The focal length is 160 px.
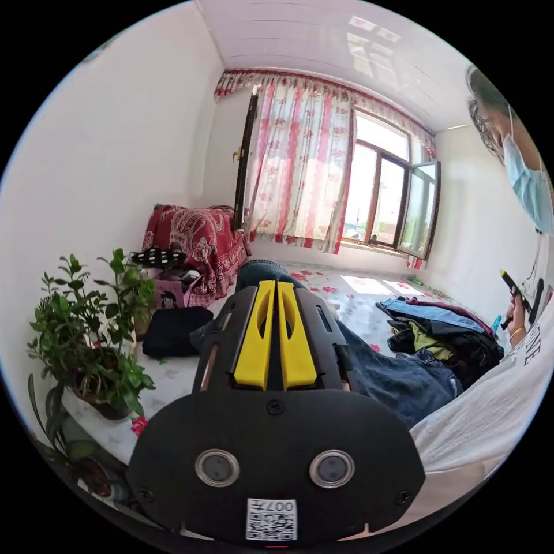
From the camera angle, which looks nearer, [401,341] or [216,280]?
[401,341]

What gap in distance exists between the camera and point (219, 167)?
1.533 meters

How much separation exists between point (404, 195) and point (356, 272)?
5.341 feet

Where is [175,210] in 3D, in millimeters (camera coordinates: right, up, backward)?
(-794, 536, -1027)

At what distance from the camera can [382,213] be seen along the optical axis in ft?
6.941

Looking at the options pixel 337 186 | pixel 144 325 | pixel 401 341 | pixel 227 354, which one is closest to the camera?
pixel 227 354

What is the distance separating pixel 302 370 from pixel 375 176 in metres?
2.765

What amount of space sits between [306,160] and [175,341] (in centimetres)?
205.7

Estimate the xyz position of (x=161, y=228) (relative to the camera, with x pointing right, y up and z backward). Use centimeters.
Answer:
(-83.5, 37.1, -94.1)

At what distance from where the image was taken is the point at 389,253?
2.106m

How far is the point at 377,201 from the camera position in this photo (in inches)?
79.46

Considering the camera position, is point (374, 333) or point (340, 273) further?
point (340, 273)

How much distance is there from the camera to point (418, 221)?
194.5 cm

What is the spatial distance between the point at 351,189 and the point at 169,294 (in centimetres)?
238.6

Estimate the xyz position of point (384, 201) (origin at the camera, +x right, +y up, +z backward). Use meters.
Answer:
(1.649, 1.243, -2.030)

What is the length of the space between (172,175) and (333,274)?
6.495 feet

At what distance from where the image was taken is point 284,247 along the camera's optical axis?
1955mm

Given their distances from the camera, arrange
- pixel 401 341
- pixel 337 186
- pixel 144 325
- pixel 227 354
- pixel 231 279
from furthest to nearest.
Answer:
pixel 337 186, pixel 231 279, pixel 401 341, pixel 144 325, pixel 227 354

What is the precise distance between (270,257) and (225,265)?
838 mm

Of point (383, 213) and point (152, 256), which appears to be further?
point (383, 213)

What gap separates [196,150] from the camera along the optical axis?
4.149 ft

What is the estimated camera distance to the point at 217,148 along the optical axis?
1439mm

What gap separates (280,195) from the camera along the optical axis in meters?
1.712
